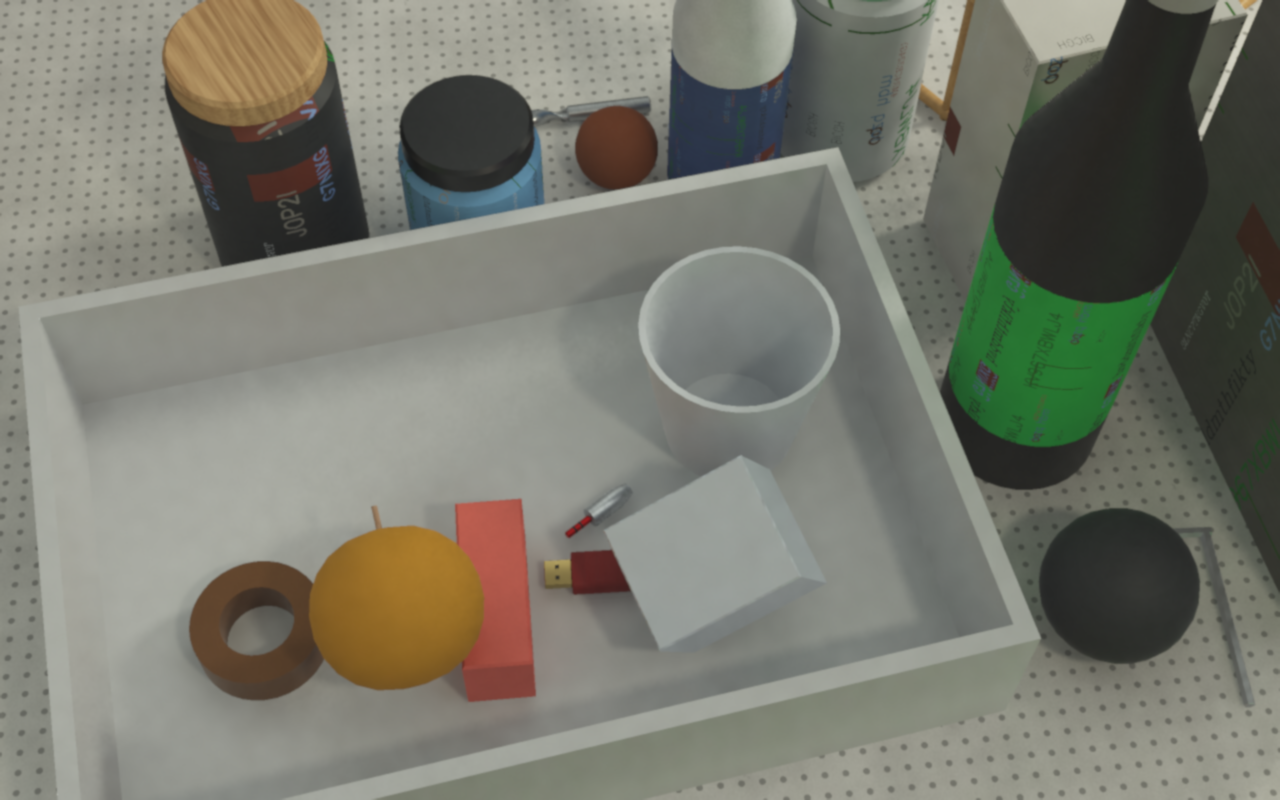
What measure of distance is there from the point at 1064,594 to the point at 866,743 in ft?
0.344

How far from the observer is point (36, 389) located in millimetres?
735

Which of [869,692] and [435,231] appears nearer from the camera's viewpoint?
[869,692]

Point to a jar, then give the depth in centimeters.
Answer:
[263, 128], 74.3 centimeters

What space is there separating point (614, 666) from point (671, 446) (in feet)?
0.361

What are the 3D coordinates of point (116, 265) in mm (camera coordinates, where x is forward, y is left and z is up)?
(863, 263, 68)

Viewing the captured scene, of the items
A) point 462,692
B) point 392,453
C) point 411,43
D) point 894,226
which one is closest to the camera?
point 462,692

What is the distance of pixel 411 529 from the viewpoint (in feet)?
2.248

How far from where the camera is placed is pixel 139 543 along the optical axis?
0.777 m

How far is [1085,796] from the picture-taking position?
72.1 centimetres

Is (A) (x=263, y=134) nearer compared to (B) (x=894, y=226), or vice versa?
(A) (x=263, y=134)

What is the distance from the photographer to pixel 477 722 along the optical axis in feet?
2.405

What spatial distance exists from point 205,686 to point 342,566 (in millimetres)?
116

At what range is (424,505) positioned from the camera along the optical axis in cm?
78.9

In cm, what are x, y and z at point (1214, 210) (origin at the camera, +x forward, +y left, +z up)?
(76.2, -25.5, 8.4)

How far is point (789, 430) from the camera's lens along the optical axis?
2.488 feet

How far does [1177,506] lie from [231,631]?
1.423 feet

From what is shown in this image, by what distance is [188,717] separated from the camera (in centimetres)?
73.3
